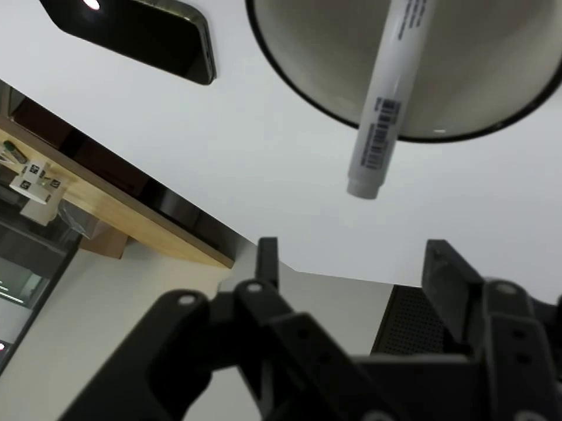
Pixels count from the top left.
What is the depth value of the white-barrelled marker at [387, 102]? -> Around 15.4 cm
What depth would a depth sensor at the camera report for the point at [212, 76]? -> Around 33.8 cm
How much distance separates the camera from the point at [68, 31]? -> Around 36.1 cm
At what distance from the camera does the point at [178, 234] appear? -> Around 138.1 cm
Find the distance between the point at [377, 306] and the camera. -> Around 102.8 cm
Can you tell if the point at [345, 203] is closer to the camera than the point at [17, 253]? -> Yes
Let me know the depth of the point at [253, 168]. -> Around 47.8 cm
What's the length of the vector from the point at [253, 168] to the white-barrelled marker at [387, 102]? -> Around 33.0 cm
